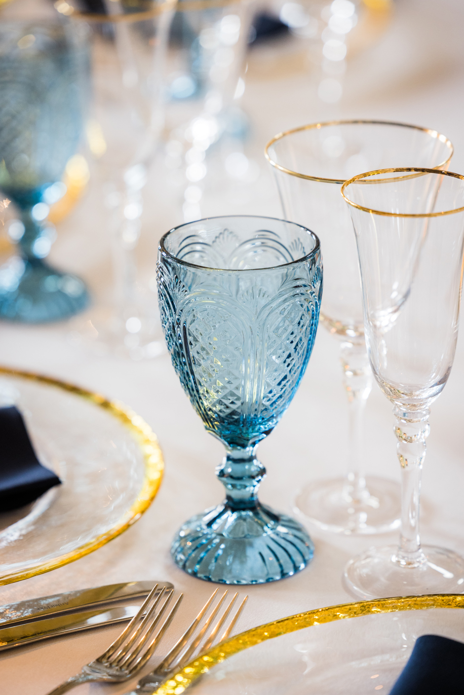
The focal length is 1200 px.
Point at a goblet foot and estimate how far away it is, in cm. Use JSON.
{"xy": [242, 545], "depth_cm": 59.0}
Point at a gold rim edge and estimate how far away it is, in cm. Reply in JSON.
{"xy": [349, 122], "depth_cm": 62.6}
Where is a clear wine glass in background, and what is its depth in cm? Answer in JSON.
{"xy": [341, 302], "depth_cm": 60.9}
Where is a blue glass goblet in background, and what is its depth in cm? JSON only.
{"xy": [241, 375], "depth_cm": 55.2}
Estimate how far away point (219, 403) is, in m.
0.563
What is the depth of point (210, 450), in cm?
68.3
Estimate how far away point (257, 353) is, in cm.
54.7
